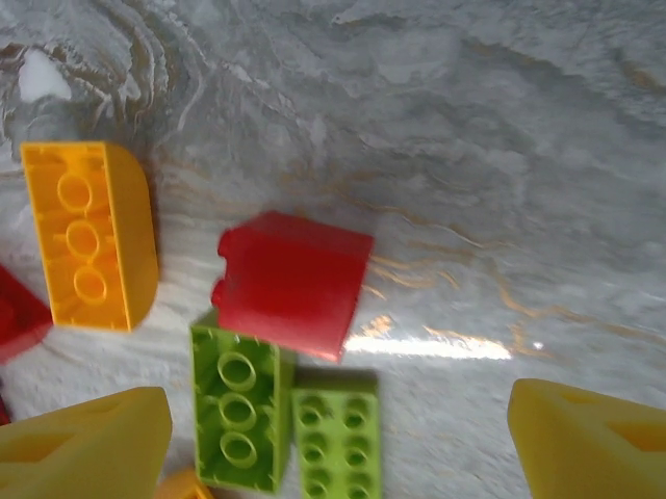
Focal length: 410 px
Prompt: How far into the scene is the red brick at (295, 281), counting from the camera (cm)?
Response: Close to 11.2 centimetres.

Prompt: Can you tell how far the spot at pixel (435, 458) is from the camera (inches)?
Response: Roughly 6.1 inches from the viewpoint.

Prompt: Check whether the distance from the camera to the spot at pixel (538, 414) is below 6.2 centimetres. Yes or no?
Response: no

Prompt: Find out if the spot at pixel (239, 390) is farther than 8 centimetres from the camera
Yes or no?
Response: yes

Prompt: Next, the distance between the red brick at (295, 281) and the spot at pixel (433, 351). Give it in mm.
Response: Straight line: 62 millimetres.

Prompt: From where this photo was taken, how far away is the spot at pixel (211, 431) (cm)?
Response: Around 14.9 centimetres.

